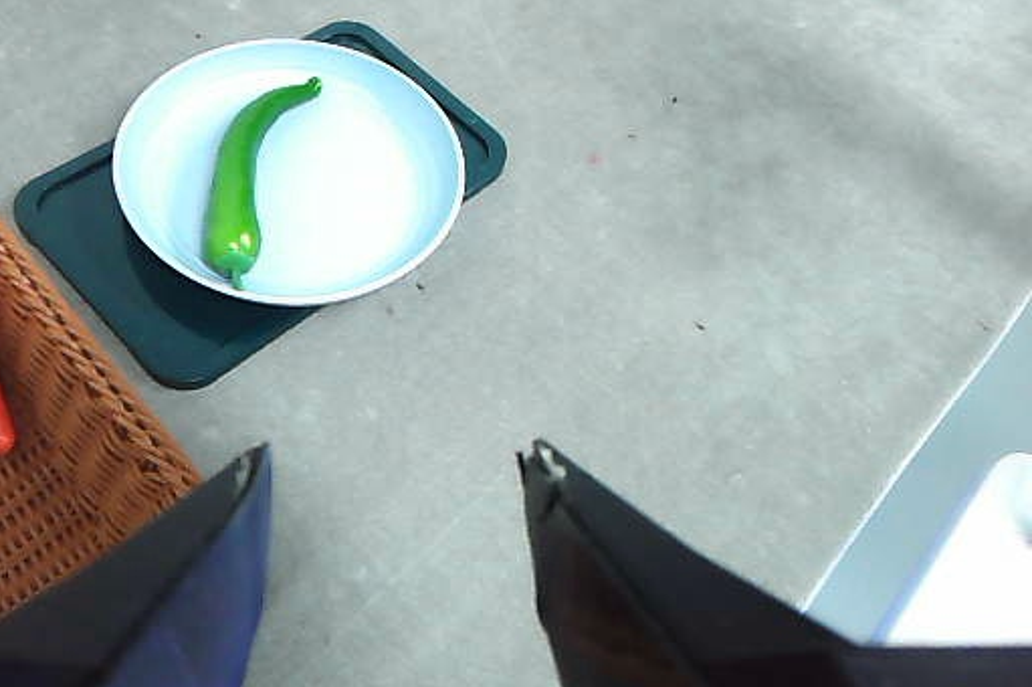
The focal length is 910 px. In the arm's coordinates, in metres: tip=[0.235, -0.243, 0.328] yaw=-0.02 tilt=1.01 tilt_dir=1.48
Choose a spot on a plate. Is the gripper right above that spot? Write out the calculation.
Plate: pixel (364, 209)
Where the gripper would land: below the image
Offset right in the image ~ 0.009 m
Offset up in the image ~ 0.315 m
Image right, in the arm's axes = (cos(yaw), sin(yaw)) = (cos(-0.02), sin(-0.02)) = (1.000, -0.020)
Image up, in the arm's axes = (-sin(yaw), cos(yaw)) = (0.020, 1.000)
Move = offset right * image right + offset up * image up = 0.009 * (1.000, -0.020) + 0.315 * (0.020, 1.000) = (0.015, 0.315) m
Goal = tip + move = (0.235, -0.243) + (0.015, 0.315) = (0.250, 0.072) m
Length of the move = sqrt(0.015**2 + 0.315**2) = 0.315 m
Lined up (within 0.02 m)? 0.315 >= 0.02, so no
